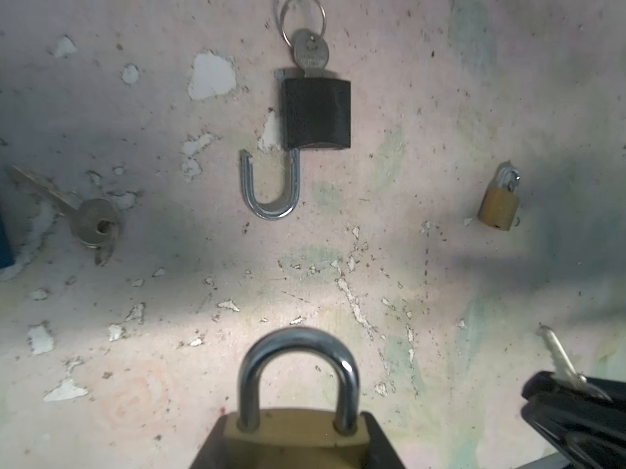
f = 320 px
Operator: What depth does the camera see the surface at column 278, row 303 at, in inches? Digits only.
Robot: 6
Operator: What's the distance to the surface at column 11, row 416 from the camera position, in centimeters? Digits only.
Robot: 12
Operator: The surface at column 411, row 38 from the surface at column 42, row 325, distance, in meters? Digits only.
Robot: 0.21
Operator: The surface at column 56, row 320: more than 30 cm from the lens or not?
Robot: no
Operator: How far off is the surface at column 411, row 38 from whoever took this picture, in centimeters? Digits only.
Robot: 17
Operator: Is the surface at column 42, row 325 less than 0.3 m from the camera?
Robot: yes
